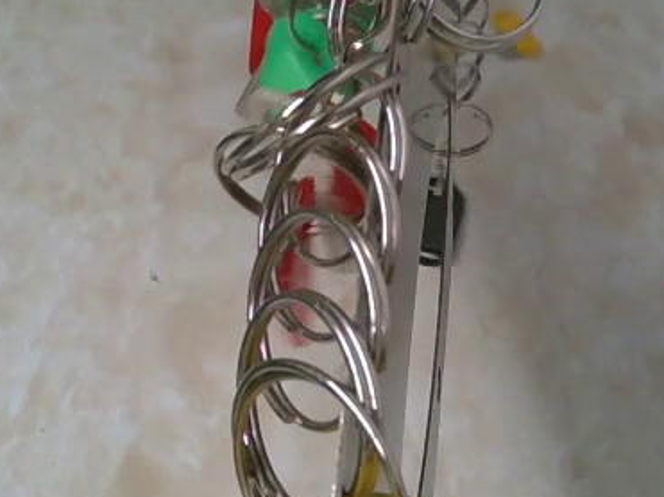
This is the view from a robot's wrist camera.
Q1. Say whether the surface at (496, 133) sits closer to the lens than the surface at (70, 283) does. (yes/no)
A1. no

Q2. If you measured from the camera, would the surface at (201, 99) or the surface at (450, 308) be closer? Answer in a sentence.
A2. It's the surface at (450, 308).

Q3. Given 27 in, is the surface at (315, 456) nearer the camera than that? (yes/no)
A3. yes

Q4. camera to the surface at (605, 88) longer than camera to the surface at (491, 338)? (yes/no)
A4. yes

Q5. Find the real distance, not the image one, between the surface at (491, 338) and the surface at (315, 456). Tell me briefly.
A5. About 4.5 in.

